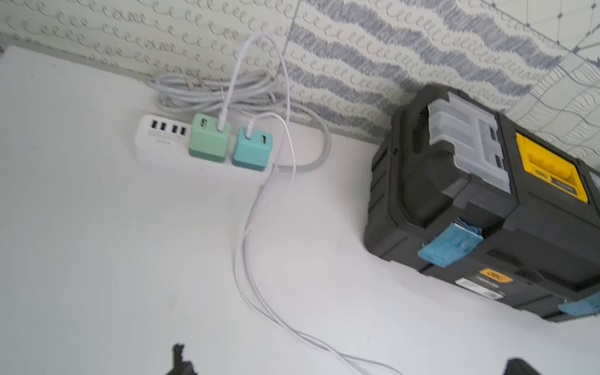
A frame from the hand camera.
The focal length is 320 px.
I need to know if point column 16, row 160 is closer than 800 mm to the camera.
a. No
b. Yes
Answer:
b
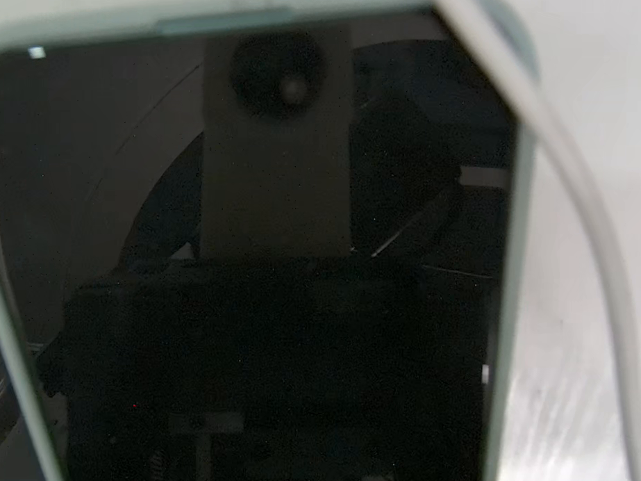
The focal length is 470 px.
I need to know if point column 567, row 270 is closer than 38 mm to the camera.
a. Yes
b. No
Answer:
b
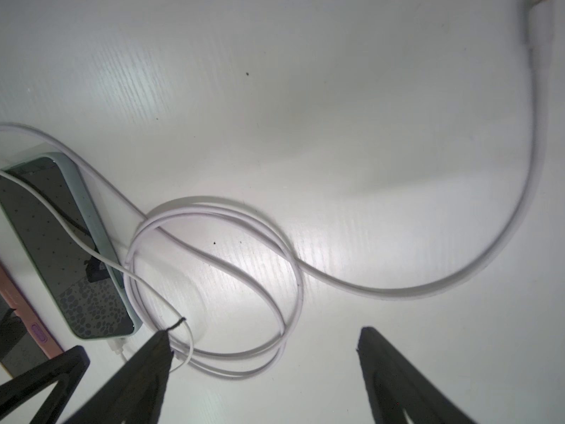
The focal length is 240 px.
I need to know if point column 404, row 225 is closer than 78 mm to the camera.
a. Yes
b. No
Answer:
b
